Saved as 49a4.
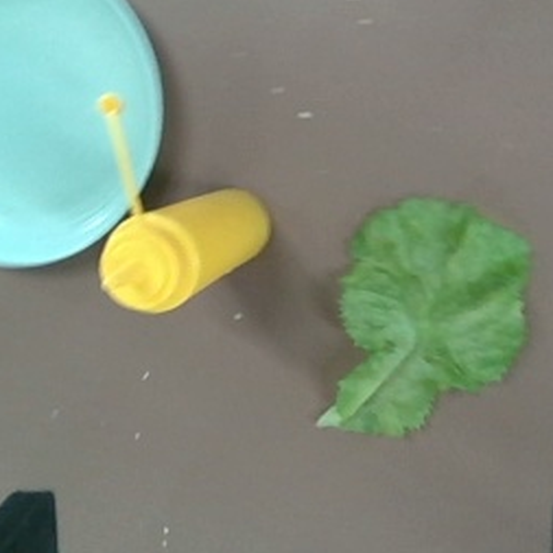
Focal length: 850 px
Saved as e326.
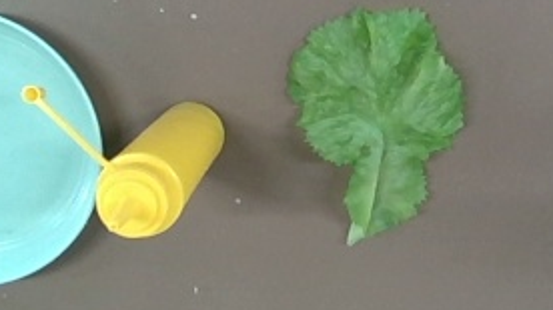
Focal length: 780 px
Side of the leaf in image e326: right.
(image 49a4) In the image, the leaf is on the right.
